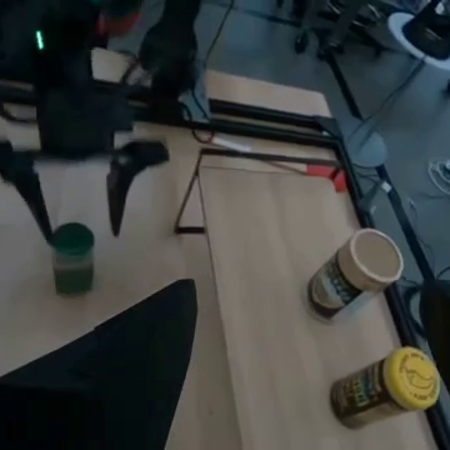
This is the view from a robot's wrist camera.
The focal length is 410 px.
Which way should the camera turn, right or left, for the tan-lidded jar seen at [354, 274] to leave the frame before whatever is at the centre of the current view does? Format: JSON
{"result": "left"}
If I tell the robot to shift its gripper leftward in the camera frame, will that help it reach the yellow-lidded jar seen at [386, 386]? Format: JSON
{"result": "no"}
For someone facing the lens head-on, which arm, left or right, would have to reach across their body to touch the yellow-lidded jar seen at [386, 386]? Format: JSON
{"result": "right"}
